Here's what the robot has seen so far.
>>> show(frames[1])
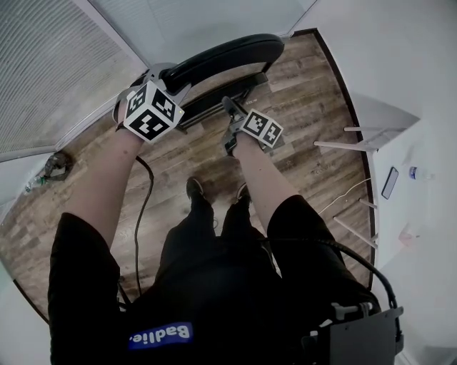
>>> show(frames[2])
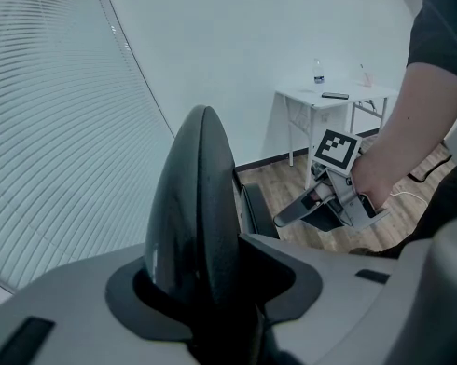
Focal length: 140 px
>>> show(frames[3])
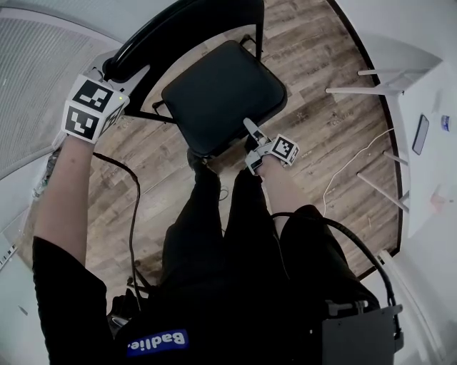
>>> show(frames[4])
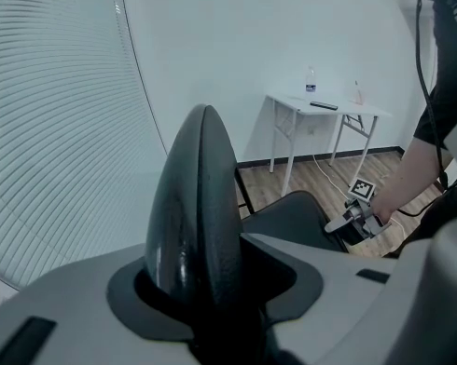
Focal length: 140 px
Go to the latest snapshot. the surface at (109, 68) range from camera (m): 0.411
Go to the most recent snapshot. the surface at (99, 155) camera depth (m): 0.423
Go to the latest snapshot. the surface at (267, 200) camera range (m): 1.209
